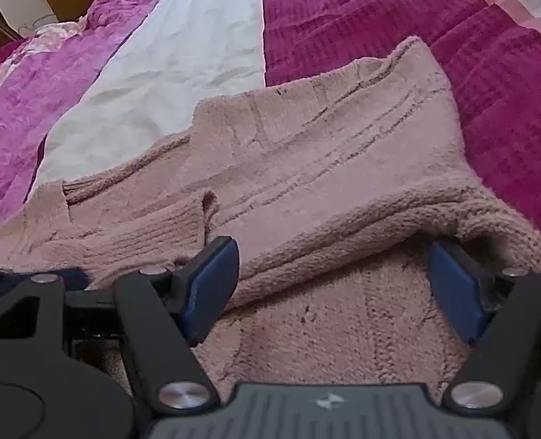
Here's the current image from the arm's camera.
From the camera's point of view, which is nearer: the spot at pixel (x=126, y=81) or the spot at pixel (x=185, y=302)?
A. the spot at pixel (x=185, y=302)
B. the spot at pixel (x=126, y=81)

A. the spot at pixel (x=185, y=302)

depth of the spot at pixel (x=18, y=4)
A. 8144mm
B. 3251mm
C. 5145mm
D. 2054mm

D. 2054mm

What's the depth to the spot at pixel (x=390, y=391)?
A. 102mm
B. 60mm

B. 60mm

